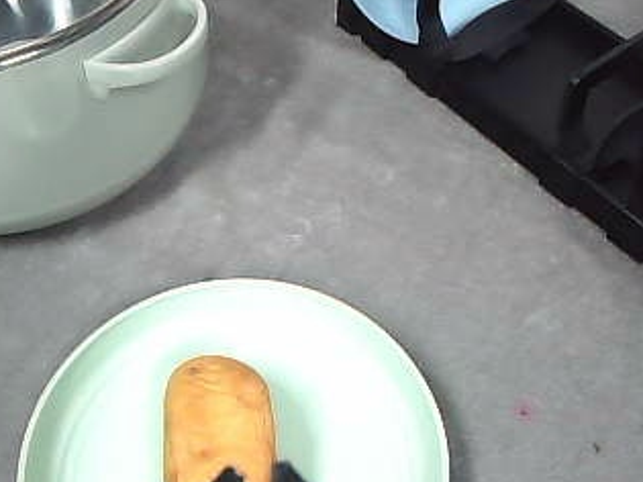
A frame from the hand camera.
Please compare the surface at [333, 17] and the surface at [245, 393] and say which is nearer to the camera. the surface at [245, 393]
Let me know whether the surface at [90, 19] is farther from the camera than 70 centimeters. no
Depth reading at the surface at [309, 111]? ~59.7 centimeters
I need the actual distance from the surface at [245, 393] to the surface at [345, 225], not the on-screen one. ~15.5 centimeters
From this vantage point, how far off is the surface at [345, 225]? ~54.1 centimeters
